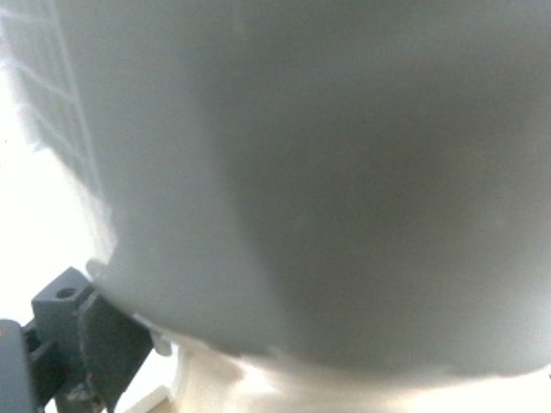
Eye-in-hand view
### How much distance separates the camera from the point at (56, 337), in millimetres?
About 70 mm from the camera.

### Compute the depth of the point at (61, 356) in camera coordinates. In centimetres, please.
7.1 cm, roughly.

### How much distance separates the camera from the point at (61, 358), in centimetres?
It's about 7.1 cm away.

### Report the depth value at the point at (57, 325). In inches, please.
It's about 2.7 in away.

